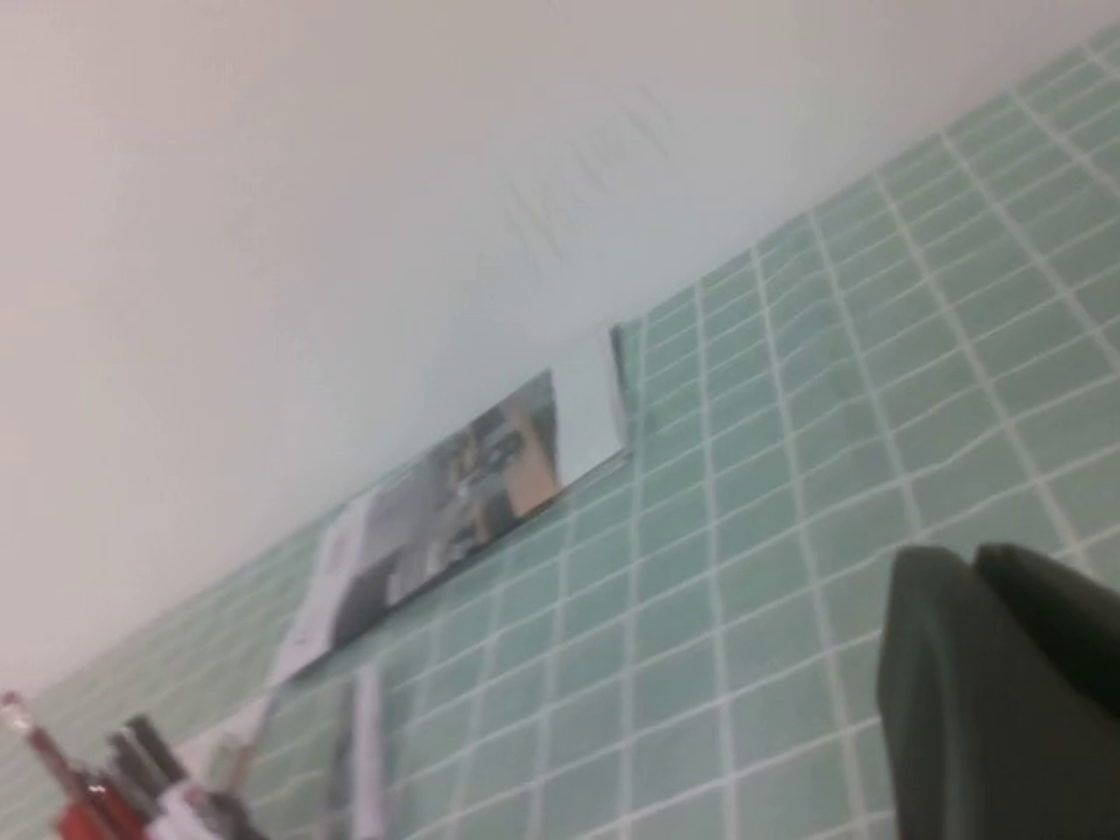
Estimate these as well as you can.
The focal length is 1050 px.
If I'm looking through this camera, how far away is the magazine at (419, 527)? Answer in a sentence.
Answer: Along the camera's viewing axis, the magazine at (419, 527) is 74.5 centimeters out.
